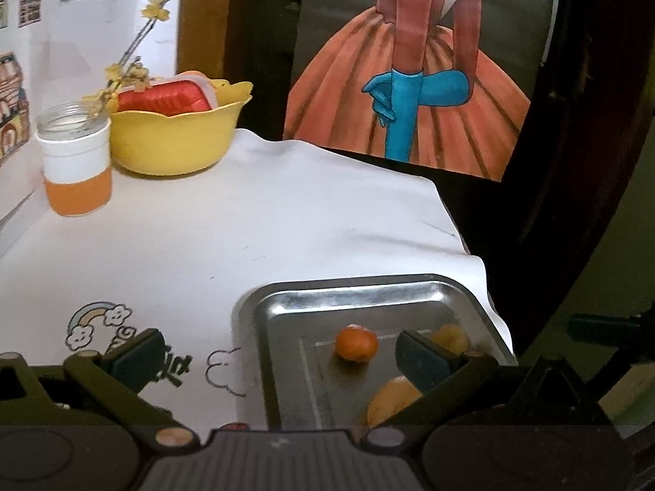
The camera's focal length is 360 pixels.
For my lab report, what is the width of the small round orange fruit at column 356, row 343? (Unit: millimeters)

The small round orange fruit at column 356, row 343: about 30 mm.

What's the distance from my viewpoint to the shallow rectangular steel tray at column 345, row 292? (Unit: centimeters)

Estimated at 28.5 cm.

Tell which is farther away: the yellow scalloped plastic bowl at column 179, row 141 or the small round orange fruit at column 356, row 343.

The yellow scalloped plastic bowl is farther.

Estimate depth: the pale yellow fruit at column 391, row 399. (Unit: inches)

That's 7.3 in.

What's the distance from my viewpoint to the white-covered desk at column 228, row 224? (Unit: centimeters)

Its depth is about 36.8 cm.

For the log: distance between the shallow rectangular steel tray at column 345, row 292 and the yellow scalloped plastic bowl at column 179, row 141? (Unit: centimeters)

I'd say 24.0 cm.

